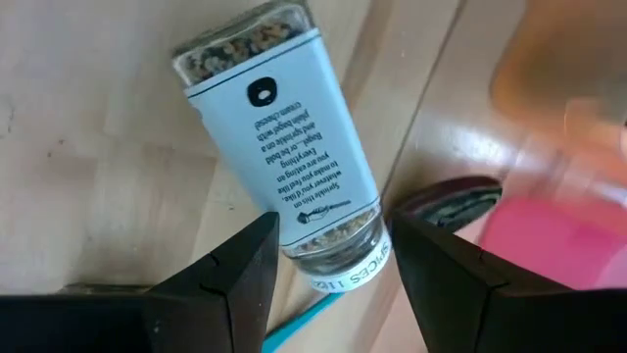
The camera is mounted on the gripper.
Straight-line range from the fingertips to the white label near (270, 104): 4.7 centimetres.
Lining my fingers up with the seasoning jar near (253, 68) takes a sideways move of 2.7 centimetres left.
